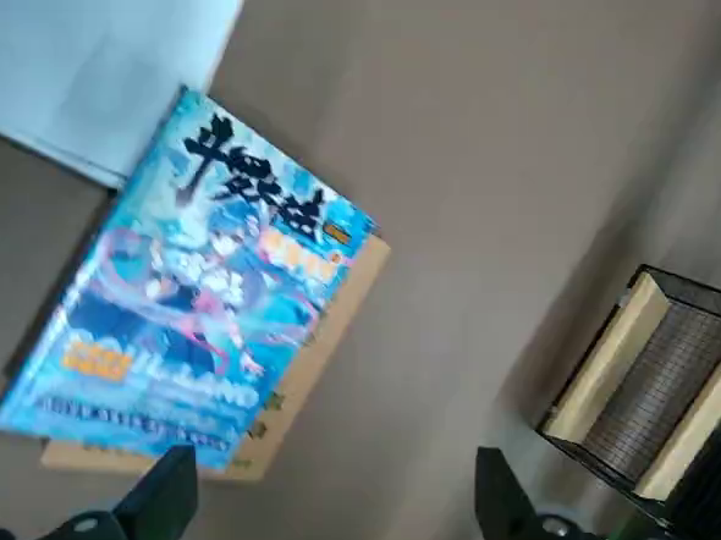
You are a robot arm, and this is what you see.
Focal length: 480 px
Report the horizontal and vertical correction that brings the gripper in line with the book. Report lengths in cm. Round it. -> left: 8 cm and up: 6 cm
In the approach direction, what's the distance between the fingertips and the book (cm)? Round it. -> 14 cm
